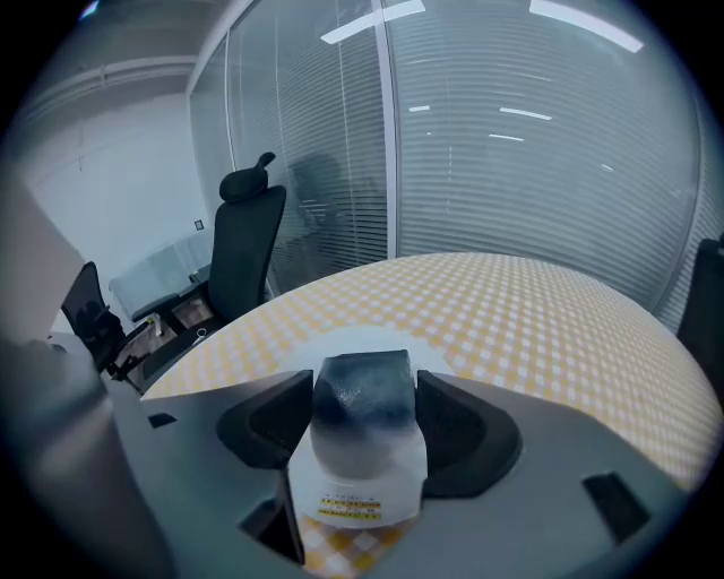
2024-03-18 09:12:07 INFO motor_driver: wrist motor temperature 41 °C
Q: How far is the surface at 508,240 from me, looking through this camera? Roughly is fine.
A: Looks like 392 mm.
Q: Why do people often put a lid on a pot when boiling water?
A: A lid keeps the heat in, so the water boils faster.
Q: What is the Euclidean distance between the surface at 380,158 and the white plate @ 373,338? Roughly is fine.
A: They're about 556 mm apart.
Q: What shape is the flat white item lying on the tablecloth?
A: It looks round.
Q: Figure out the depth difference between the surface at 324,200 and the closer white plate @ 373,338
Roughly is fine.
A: It's 499 mm farther away.
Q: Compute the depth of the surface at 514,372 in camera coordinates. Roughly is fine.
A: Its depth is about 116 mm.
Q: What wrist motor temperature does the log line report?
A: The log line reports a wrist motor temperature of 41 °C.
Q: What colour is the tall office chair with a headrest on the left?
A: The chair is black.
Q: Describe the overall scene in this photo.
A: A gripper is held over a table covered with a checked cloth, with a pale item lying on it. Office chairs stand around the table, and behind it are glass partitions with horizontal blinds. Ceiling lights are reflected in the glass.
